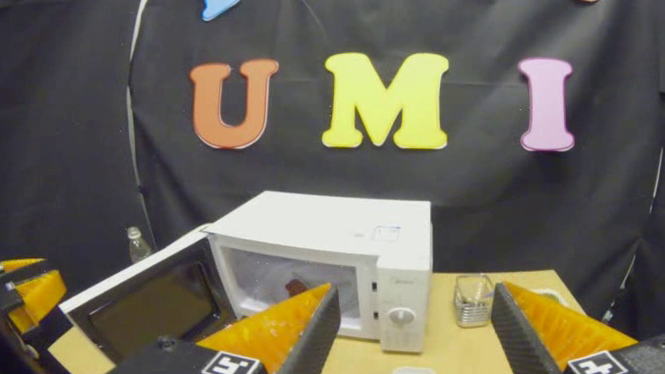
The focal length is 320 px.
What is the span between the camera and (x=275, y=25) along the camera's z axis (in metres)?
0.839

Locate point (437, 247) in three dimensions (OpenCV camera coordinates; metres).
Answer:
(0.311, 0.215, 0.903)

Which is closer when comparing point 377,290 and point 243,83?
point 377,290

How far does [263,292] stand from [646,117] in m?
1.240

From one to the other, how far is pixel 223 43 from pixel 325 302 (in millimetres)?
994

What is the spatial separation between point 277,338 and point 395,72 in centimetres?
86.7

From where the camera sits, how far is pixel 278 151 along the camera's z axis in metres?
0.950

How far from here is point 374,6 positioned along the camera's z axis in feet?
2.574

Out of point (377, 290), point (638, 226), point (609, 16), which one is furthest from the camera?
point (638, 226)

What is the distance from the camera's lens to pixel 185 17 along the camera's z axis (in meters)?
0.834

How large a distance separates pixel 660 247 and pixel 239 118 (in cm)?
145.4

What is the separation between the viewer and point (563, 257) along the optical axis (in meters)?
0.791

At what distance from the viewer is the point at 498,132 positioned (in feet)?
2.534

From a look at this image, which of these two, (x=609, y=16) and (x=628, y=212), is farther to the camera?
(x=628, y=212)

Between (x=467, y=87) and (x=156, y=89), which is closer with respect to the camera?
(x=467, y=87)

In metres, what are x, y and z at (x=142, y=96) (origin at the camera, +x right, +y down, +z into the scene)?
(-0.704, -0.336, 0.933)

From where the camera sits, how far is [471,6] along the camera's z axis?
70.9 centimetres

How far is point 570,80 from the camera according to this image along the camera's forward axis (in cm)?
66.0

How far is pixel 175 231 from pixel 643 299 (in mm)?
1727

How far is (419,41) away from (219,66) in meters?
0.625

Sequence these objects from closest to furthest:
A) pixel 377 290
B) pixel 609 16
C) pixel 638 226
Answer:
1. pixel 377 290
2. pixel 609 16
3. pixel 638 226

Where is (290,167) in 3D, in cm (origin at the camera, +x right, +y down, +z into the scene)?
(-13.0, -6.6, 95.6)

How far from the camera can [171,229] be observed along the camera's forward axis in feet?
3.561
